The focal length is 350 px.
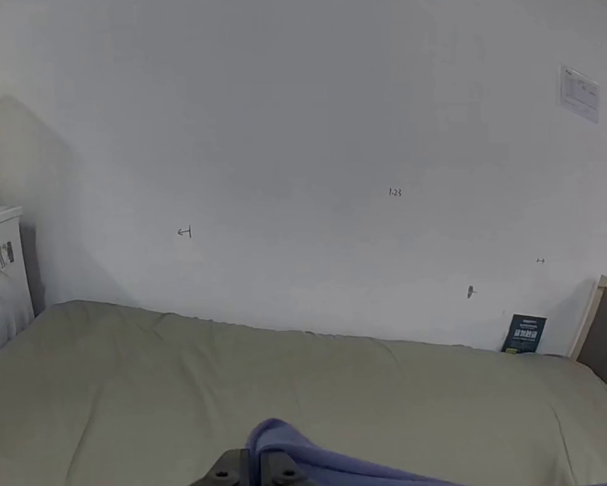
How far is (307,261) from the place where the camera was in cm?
111.7

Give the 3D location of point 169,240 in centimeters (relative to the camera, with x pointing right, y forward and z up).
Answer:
(-43.9, 109.8, 1.5)

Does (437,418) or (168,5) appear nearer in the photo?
(437,418)

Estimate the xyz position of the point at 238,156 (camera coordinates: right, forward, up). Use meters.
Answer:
(-0.190, 1.042, 0.268)

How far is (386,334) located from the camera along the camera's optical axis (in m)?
1.18

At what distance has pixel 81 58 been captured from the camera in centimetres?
94.1

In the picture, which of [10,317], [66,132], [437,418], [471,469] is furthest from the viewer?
[66,132]

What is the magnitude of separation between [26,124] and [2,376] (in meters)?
0.92

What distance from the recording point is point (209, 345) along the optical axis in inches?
36.57

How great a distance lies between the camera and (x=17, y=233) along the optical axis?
0.94m

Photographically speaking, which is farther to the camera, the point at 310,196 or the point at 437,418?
the point at 310,196

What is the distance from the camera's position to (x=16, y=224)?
3.043 ft

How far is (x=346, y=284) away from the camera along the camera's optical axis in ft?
3.73

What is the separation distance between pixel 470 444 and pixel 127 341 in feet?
3.04

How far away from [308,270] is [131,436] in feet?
2.40

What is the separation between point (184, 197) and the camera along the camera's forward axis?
106.7 centimetres

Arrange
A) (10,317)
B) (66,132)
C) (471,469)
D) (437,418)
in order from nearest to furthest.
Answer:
(471,469)
(437,418)
(10,317)
(66,132)

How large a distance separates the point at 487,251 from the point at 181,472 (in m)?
1.12

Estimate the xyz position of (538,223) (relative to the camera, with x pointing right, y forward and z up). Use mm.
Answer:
(840, 1093, 100)

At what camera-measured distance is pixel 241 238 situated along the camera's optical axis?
3.607ft

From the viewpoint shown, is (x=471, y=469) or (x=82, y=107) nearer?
(x=471, y=469)

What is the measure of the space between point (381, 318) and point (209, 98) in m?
0.90

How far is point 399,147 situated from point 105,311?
1.07 metres
